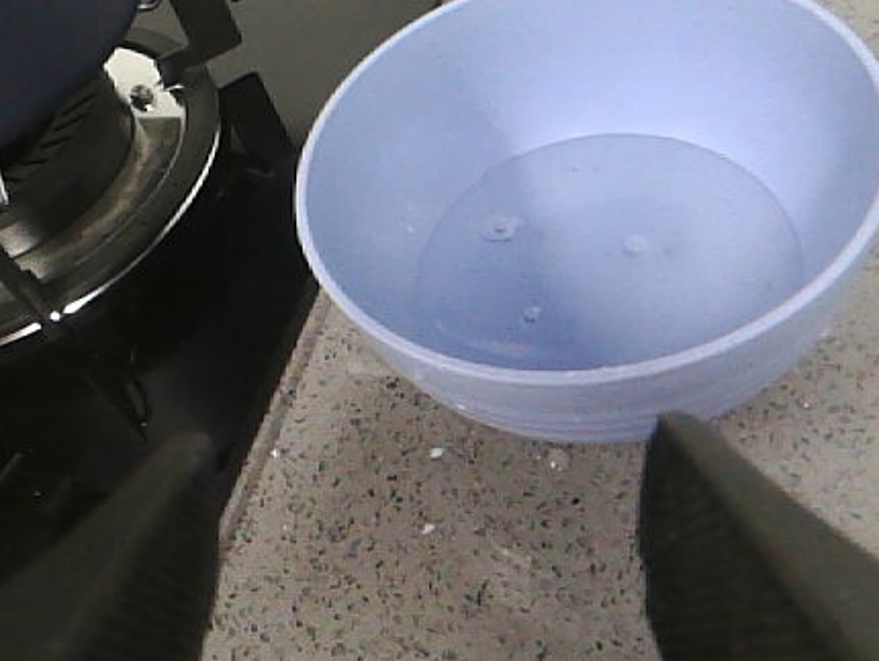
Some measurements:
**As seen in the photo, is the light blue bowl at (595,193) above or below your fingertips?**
Above

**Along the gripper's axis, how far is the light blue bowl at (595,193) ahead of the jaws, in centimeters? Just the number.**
20

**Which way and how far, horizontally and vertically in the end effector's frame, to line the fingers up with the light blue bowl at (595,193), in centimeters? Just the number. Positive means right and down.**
5, 3

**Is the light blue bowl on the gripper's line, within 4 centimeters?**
No

